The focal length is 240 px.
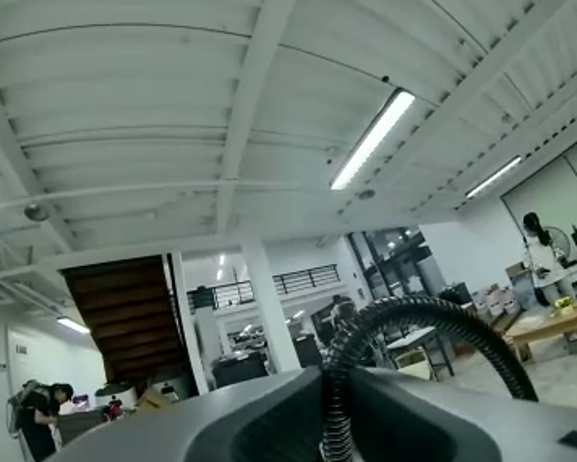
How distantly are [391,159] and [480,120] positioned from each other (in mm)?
1308

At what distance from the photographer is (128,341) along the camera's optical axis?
3.204 meters

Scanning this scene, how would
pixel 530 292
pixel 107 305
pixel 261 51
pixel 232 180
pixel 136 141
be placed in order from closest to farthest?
pixel 261 51 → pixel 136 141 → pixel 232 180 → pixel 107 305 → pixel 530 292

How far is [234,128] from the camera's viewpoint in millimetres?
1802

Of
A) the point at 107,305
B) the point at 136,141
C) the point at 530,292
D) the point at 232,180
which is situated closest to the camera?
the point at 136,141

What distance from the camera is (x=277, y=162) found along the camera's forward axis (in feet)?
7.876

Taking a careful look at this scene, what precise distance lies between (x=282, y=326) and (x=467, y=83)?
10.230 ft

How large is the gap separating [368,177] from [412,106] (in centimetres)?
112.1

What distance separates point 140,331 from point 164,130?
3013mm

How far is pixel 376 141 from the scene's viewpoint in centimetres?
196.0

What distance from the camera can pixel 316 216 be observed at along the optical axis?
3580 mm

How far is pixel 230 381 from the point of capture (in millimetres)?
2315

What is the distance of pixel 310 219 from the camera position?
3517 millimetres

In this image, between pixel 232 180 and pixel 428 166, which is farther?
pixel 428 166

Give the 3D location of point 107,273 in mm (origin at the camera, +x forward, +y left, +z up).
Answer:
(2791, 2299, -483)

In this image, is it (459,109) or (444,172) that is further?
(444,172)

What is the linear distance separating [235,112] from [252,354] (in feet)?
7.764

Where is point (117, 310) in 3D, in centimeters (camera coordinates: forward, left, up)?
(300.5, 238.6, -103.2)

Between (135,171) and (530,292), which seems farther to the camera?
(530,292)

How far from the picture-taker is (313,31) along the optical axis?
1.326m

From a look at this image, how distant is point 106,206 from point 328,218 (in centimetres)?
279.4

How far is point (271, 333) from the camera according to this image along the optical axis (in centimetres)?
247.3

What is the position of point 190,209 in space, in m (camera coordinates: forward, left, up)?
(2.634, 1.065, 0.235)
